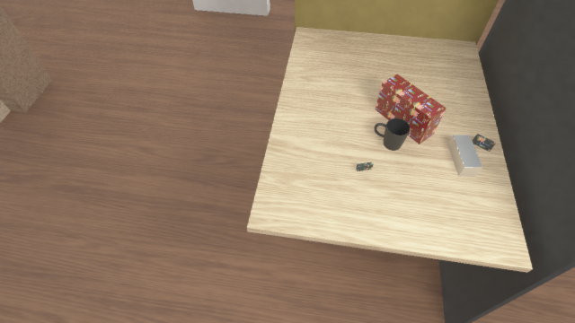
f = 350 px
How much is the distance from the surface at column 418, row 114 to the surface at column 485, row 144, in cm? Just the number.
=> 26.5
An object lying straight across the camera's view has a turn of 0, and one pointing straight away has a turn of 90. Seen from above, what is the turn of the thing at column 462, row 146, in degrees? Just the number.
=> 90
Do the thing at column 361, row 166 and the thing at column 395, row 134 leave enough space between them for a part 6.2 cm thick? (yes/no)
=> yes
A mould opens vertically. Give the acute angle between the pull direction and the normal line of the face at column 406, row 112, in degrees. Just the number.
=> 90
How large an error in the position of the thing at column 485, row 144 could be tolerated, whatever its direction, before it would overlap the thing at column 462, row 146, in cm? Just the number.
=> 2.9
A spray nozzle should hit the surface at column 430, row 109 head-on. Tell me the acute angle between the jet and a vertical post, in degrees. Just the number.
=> 0
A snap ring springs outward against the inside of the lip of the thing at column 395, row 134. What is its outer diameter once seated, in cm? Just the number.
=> 7.5
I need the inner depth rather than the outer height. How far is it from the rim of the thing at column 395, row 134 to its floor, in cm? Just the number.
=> 8.0
